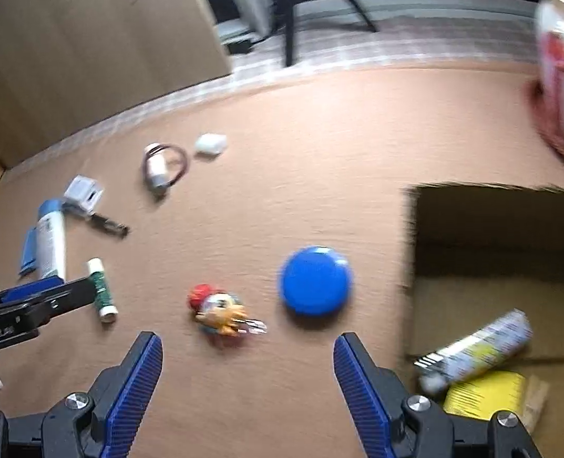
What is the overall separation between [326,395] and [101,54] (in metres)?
0.47

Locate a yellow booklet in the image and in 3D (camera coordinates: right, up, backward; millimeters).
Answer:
(487, 391), at (125, -92, -147)

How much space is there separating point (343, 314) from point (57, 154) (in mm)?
509

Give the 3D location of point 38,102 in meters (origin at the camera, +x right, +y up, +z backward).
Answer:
(-0.392, 0.221, -0.395)

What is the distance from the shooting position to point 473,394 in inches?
5.82

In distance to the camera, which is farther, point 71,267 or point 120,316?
point 71,267

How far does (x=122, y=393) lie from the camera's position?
7.0cm

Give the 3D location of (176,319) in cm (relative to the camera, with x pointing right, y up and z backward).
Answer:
(-8.1, -7.0, -23.6)

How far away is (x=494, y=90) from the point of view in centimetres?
27.5

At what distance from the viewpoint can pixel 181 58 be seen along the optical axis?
37.3cm

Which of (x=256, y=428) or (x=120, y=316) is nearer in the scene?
(x=256, y=428)

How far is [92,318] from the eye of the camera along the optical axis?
0.26 metres

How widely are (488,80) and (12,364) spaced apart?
0.63m

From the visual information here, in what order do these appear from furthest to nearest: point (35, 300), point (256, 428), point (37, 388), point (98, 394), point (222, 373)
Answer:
point (37, 388), point (222, 373), point (256, 428), point (35, 300), point (98, 394)

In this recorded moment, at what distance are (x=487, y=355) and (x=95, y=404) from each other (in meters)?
0.19

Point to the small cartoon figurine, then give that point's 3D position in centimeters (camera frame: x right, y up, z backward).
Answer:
(222, 310), at (-4.0, -5.5, -21.2)

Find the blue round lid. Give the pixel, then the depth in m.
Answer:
[316, 281], 0.210 m

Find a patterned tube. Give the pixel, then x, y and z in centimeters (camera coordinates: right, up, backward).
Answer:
(482, 349), at (12.0, -6.7, -15.5)

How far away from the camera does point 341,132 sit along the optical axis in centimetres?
29.0

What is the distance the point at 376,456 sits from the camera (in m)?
0.06

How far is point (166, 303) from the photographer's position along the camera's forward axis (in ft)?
0.80

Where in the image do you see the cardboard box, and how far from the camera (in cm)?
[508,226], 17.4 cm
